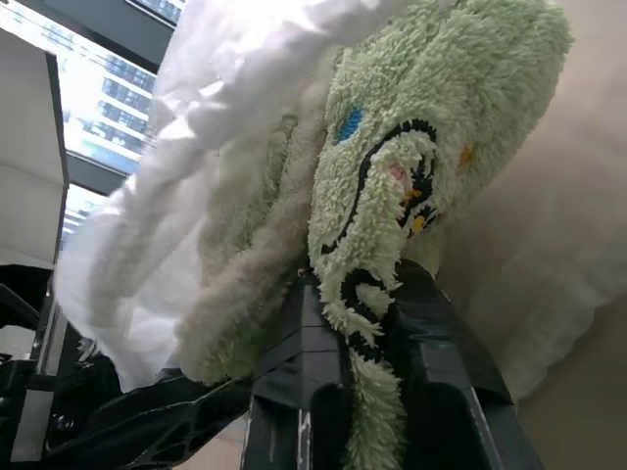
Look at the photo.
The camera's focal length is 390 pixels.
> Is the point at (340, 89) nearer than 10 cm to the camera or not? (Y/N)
Y.
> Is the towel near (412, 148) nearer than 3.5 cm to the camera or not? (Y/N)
N.
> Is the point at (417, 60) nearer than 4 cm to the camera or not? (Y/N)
N.
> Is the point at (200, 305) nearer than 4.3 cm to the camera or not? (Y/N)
N.
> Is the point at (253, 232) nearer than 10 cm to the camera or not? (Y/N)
Y.
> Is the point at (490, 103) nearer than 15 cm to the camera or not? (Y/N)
Y.
